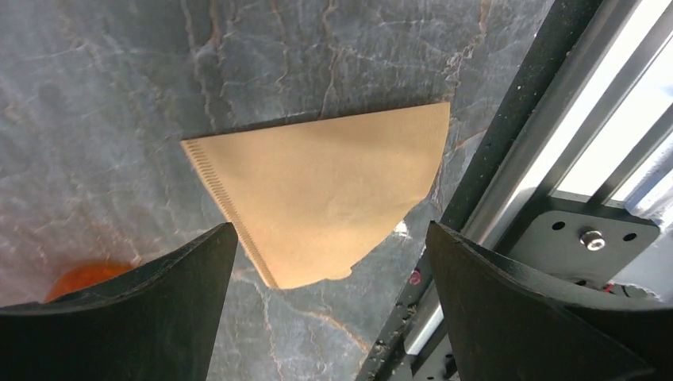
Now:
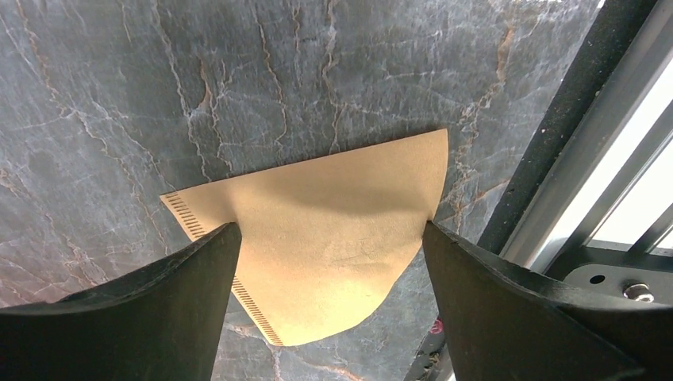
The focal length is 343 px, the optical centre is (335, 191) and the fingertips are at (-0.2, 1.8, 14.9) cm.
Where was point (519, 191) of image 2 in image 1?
[495, 145]
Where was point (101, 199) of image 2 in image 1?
[107, 135]
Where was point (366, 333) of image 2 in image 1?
[351, 279]
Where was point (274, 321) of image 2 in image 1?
[273, 265]
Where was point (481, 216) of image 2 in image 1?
[460, 164]
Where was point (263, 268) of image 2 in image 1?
[269, 217]
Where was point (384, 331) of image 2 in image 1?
[367, 277]
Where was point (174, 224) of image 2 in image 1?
[177, 163]
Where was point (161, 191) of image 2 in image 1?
[165, 129]
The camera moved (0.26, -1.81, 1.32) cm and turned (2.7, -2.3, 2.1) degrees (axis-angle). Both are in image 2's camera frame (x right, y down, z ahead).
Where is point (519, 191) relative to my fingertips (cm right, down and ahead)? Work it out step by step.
In image 1: (495, 145)
Lens distortion: small
With the camera's turn undone = (495, 145) rotated by (-2.7, 2.3, -2.1) degrees = (510, 154)
Shift in y = 154 - 191 = -37 px
Pixels from centre = 154 - 191 = -37 px
Depth = (focal length × move down - pixels from centre × move ahead) / shift = (343 × (-1.81) - (-37) × 1.32) / (-37) = (-620.83 - (-48.84)) / (-37) = -571.99 / (-37) = 15.5 cm
Right of the camera = (x - centre x) × depth / focal length = (519 - 335) × 15.5 / 343 = 8.3 cm
Down from the camera = (y - centre y) × depth / focal length = (191 - 191) × 15.5 / 343 = 0.0 cm
Offset = (right, down, depth) - fingertips = (8.3, 0.0, 15.5) - (-0.2, 1.8, 14.9) = (8.5, -1.8, 0.6) cm
Between the fingers? no
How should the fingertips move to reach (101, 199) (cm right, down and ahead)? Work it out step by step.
In image 1: (107, 135)
Lens distortion: small
With the camera's turn undone = (107, 135) rotated by (-2.7, 2.3, -2.1) degrees = (126, 161)
Shift in y = 161 - 199 = -38 px
Pixels from centre = 161 - 191 = -30 px
Depth = (focal length × move down - pixels from centre × move ahead) / shift = (343 × (-1.81) - (-30) × 1.32) / (-38) = (-620.83 - (-39.6)) / (-38) = -581.23 / (-38) = 15.3 cm
Right of the camera = (x - centre x) × depth / focal length = (101 - 335) × 15.3 / 343 = -10.4 cm
Down from the camera = (y - centre y) × depth / focal length = (199 - 191) × 15.3 / 343 = 0.4 cm
Offset = (right, down, depth) - fingertips = (-10.4, 0.4, 15.3) - (-0.2, 1.8, 14.9) = (-10.2, -1.4, 0.4) cm
Between the fingers? no
